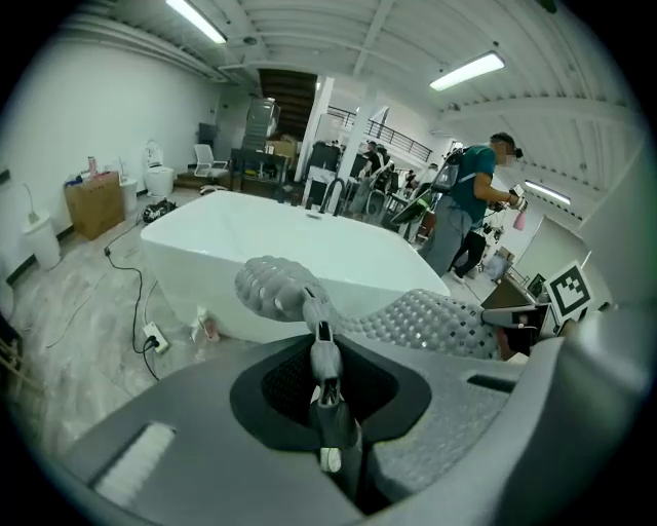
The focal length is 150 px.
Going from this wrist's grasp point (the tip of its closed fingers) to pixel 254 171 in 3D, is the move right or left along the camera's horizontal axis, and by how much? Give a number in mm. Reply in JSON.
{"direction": "left", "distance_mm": 1496}

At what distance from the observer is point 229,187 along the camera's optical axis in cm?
249.6

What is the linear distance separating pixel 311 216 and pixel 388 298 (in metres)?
0.723

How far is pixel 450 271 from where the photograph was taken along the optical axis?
238.3 centimetres

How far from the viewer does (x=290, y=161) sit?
2704 mm

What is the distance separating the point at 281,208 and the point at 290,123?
405.0 cm

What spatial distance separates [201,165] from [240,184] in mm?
905

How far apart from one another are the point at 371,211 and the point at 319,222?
1.735 metres

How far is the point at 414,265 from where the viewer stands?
0.866m

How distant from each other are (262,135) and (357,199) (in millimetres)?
2363

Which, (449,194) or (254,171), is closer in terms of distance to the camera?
(449,194)

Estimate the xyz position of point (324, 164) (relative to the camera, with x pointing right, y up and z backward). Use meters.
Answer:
(-0.059, 1.975, -2.894)

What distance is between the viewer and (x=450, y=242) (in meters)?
0.950

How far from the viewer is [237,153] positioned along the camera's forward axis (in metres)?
2.209

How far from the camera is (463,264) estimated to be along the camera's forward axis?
6.941 feet

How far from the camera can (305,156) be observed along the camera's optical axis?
2.898 meters

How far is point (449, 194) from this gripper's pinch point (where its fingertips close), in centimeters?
128.5

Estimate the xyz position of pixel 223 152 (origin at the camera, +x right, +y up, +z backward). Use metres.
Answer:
(-2.925, 3.034, -3.327)

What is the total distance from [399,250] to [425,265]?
0.670 ft

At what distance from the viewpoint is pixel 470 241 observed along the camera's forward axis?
6.669ft

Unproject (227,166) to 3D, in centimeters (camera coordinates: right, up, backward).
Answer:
(-193.1, 180.8, -240.9)
